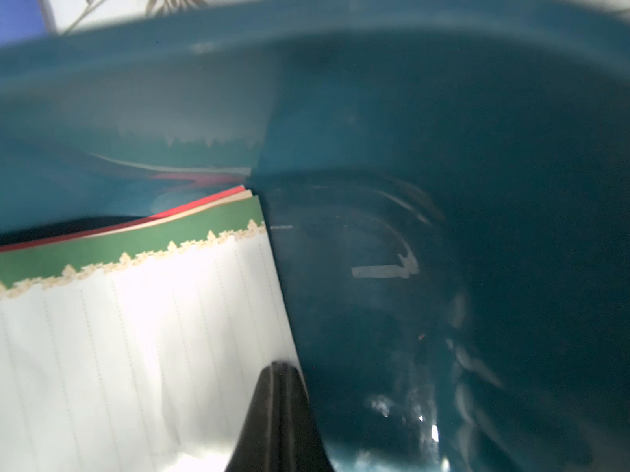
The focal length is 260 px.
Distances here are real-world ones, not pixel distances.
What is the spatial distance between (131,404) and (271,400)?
51mm

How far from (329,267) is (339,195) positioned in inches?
0.88

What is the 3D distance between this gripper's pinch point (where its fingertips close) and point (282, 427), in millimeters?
27

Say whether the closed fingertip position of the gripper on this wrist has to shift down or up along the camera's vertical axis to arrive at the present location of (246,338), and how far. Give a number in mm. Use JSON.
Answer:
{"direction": "up", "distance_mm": 17}

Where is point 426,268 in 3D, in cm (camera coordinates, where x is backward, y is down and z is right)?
(-9.0, 1.0, 3.5)

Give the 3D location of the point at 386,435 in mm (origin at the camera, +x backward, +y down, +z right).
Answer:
(-93, 62, 23)

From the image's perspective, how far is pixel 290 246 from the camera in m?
0.09

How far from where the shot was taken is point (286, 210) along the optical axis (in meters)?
0.09

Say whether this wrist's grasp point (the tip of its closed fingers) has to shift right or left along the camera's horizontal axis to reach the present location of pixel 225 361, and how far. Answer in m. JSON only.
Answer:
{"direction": "left", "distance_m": 0.019}

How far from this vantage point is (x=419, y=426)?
0.306ft

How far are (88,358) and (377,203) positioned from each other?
10.8 cm

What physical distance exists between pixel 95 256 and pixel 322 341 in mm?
83

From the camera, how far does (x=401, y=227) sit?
0.291 ft

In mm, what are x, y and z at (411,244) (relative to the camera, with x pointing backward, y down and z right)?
(-89, 2, 30)

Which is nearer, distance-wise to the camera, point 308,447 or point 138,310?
point 308,447

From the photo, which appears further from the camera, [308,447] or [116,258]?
[116,258]

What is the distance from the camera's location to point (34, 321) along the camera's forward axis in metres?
0.08

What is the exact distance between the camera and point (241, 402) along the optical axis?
0.09 metres

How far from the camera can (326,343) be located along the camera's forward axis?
0.297ft

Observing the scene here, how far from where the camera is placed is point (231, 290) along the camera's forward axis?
0.09 meters

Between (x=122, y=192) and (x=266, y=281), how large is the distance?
0.166 ft

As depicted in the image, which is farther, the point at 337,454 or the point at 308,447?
the point at 337,454

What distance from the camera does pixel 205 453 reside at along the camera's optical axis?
87mm

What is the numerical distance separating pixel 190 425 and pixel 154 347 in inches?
1.10

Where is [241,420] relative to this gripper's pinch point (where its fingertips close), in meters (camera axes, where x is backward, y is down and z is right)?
(0.008, 0.009, -0.014)
